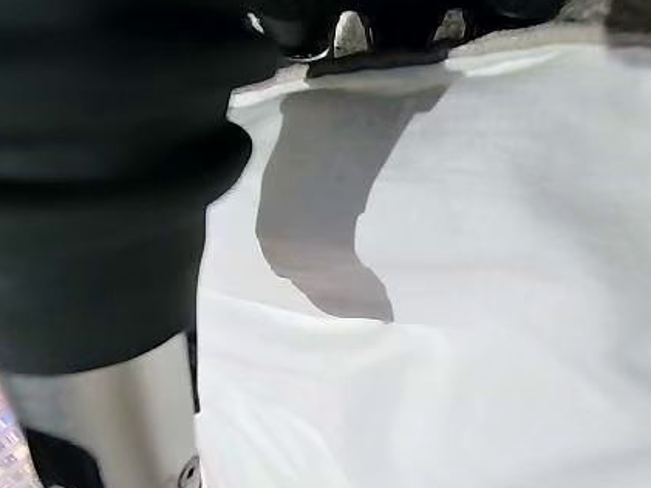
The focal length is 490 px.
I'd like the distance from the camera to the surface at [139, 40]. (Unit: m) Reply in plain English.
The distance between the camera and the surface at [139, 40] comes out to 0.058 m.
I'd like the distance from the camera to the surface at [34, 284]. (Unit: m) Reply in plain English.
The distance between the camera and the surface at [34, 284] comes out to 0.072 m.
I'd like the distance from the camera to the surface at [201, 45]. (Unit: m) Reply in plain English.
The distance between the camera and the surface at [201, 45] comes out to 0.064 m.
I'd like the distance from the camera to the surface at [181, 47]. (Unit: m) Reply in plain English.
The distance between the camera and the surface at [181, 47] comes out to 0.061 m.
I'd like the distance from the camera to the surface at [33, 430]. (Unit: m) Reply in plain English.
The distance between the camera and the surface at [33, 430] comes out to 0.082 m.
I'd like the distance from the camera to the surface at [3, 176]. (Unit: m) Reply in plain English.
The distance between the camera and the surface at [3, 176] comes out to 0.062 m.
